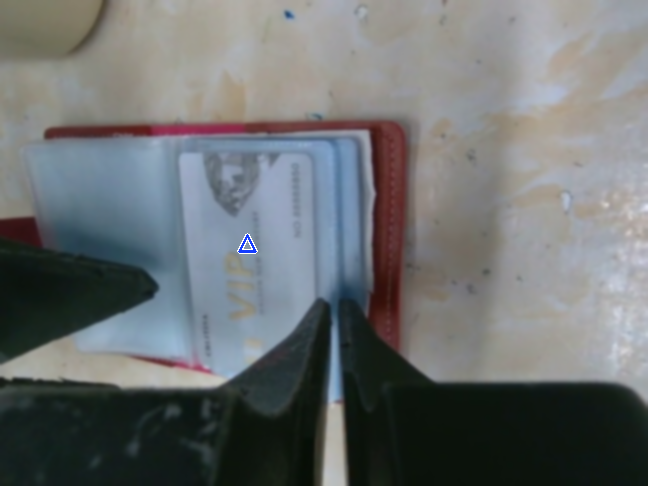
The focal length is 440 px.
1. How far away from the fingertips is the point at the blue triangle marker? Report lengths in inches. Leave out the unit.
1.5
